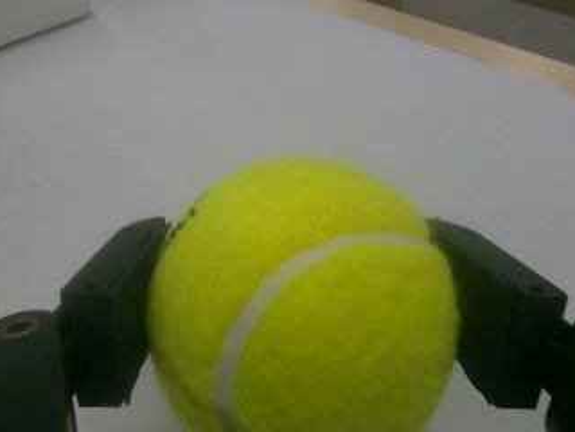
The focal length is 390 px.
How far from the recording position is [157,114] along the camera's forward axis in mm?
227

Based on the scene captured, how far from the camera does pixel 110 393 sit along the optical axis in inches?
2.60

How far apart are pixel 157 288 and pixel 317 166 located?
4.0 cm

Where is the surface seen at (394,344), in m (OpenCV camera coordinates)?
(0.018, 0.022, 0.067)

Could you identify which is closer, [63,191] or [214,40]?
[63,191]

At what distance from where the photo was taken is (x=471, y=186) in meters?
0.21

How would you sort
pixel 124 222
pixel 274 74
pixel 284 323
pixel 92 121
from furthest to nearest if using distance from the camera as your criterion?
1. pixel 274 74
2. pixel 92 121
3. pixel 124 222
4. pixel 284 323

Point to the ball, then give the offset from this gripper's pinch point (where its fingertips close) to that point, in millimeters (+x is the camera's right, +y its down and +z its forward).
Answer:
(300, 297), offset (2, 7, -49)

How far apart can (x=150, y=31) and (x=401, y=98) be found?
195 mm

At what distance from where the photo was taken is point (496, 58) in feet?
1.13

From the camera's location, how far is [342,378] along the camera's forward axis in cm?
6.4

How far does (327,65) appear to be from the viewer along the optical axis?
276 millimetres

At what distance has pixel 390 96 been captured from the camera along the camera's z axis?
0.843 ft

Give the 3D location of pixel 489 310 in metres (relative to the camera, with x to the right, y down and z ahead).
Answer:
(0.038, 0.018, 0.077)

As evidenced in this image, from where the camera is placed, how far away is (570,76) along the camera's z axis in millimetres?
334

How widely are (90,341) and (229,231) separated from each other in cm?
3.0

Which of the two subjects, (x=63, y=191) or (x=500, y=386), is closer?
(x=500, y=386)

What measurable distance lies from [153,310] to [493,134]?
0.23m
